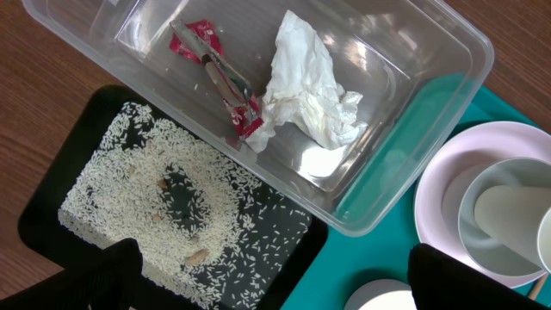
**Question:** Which is closer to the manipulator's fingertips, the white napkin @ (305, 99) or the pale pink plate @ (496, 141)?
**Answer:** the white napkin

**Question:** Is the black tray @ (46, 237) right of the gripper or left of it?
**Answer:** left

**Question:** How much approach distance remains between the fingertips and the black tray in millimetres?
**Answer:** 168 millimetres

